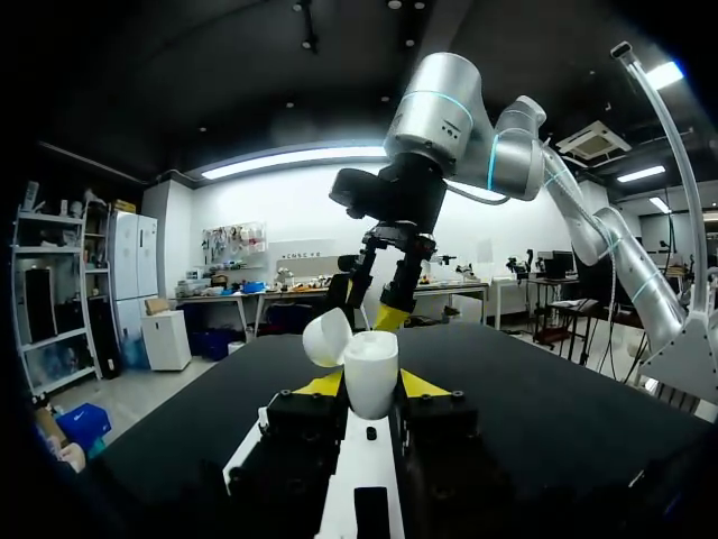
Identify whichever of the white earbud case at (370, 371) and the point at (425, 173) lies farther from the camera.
point at (425, 173)
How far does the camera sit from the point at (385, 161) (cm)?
313.6
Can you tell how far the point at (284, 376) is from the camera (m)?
0.379
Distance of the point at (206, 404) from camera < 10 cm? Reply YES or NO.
NO.
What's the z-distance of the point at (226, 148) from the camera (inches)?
97.2
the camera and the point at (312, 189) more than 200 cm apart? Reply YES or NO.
YES.
